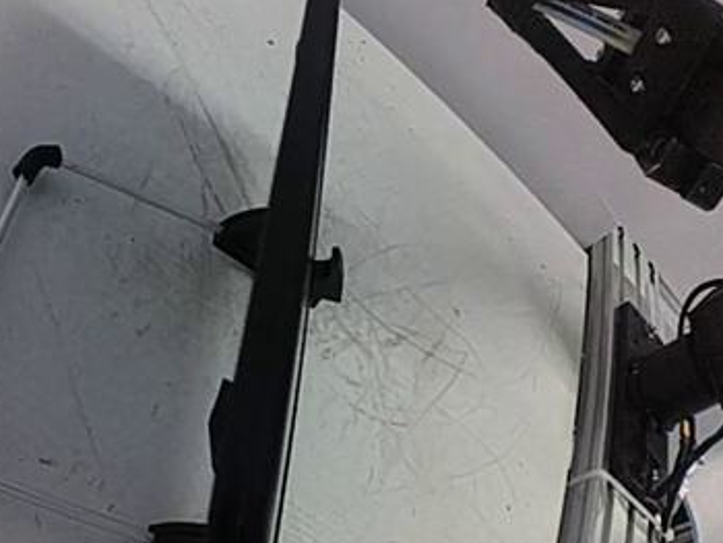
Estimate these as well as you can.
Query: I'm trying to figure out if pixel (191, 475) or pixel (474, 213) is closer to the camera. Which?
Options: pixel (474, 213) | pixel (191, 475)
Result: pixel (191, 475)
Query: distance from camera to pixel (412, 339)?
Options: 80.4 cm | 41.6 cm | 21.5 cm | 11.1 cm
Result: 41.6 cm
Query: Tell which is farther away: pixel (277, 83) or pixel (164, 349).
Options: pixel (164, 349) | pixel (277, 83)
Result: pixel (277, 83)
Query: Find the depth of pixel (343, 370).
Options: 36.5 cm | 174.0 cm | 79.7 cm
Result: 36.5 cm
